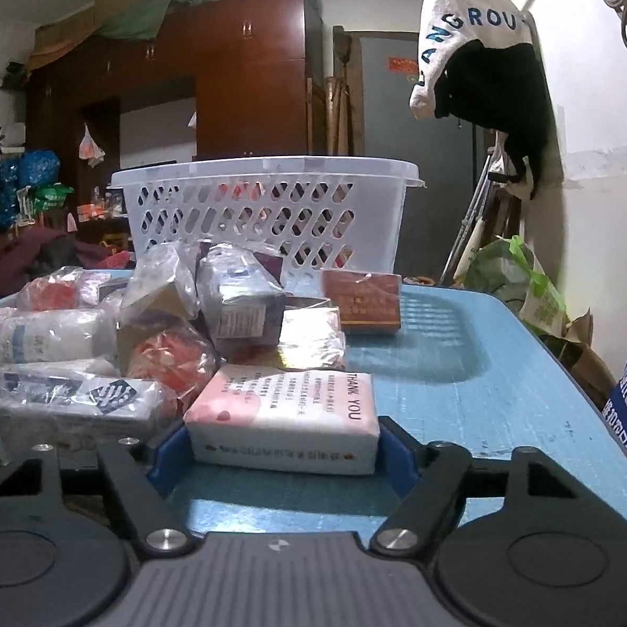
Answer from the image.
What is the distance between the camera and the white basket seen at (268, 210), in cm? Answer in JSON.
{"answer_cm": 29.8}
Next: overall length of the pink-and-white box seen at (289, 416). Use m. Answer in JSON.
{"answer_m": 0.065}
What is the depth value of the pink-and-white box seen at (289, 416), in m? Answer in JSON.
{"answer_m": 0.126}
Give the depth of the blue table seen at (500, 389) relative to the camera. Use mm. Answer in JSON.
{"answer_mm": 206}
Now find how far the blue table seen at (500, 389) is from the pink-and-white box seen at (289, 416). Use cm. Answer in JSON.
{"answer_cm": 14.7}
